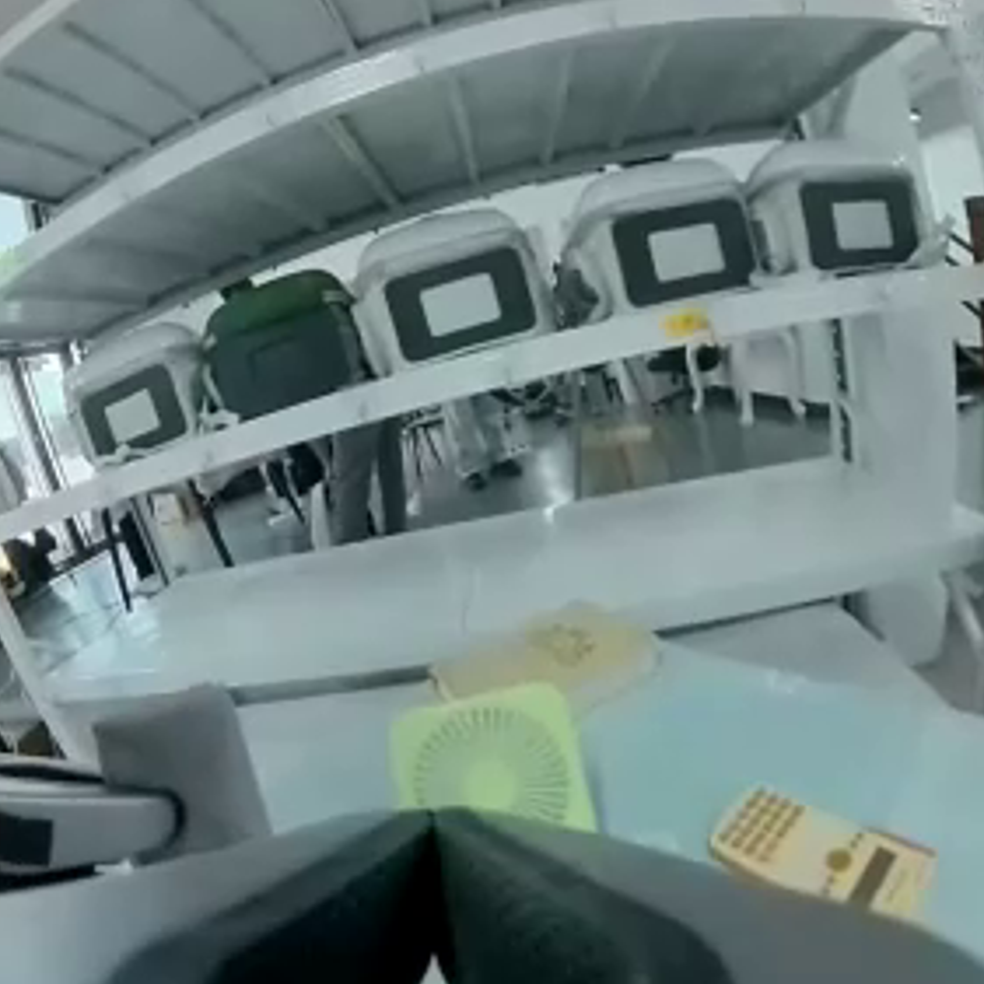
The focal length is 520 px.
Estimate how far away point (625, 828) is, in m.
0.384
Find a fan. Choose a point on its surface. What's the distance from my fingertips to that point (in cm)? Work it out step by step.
Where the fingertips would meet: at (398, 792), depth ≈ 10.7 cm
Fan: at (495, 747), depth ≈ 36.5 cm
Forward = object depth − fingertip depth = 36.5 − 10.7 = 25.8 cm
Right of the fingertips ≈ 5.3 cm
Down from the fingertips ≈ 9.4 cm
Total distance = √(forward² + right² + down²) = √(25.8² + 5.3² + 9.4²) = 28.0 cm
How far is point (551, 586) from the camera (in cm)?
89.8
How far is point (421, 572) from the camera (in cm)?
111.6
